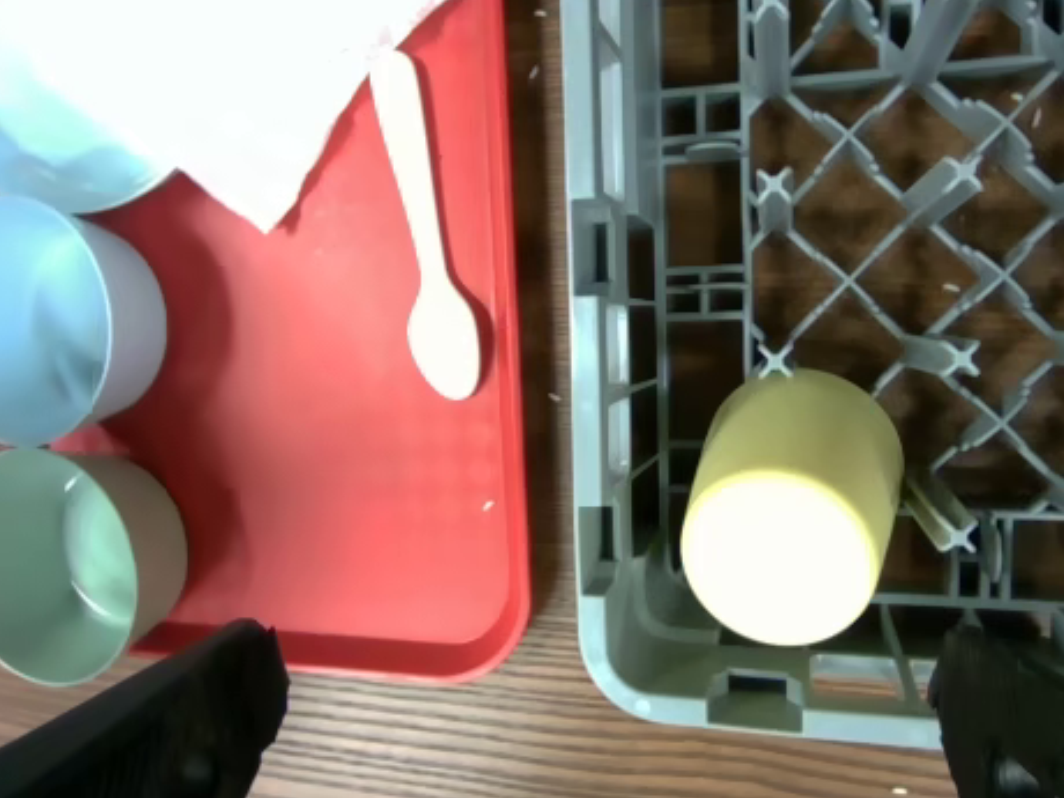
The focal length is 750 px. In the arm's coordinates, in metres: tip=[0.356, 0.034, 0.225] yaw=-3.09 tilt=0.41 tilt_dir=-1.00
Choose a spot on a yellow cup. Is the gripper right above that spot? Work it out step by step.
Yellow cup: pixel (789, 507)
Where the gripper would land: (700, 464)
Offset right in the picture ≈ 0.027 m
Offset up in the picture ≈ -0.008 m
Picture right, in the arm's axes = (cos(yaw), sin(yaw)) = (cos(-3.09), sin(-3.09)) = (-0.999, -0.052)
Picture up, in the arm's axes = (-sin(yaw), cos(yaw)) = (0.052, -0.999)
Move = offset right × picture right + offset up × picture up = 0.027 × (-0.999, -0.052) + (-0.008) × (0.052, -0.999) = (-0.027, 0.007) m
New position = tip + move = (0.356, 0.034) + (-0.027, 0.007) = (0.329, 0.041) m
Distance to move = √((-0.027)² + 0.007²) = 0.028 m
Lined up (within 0.02 m)? 0.028 ≥ 0.02, so no
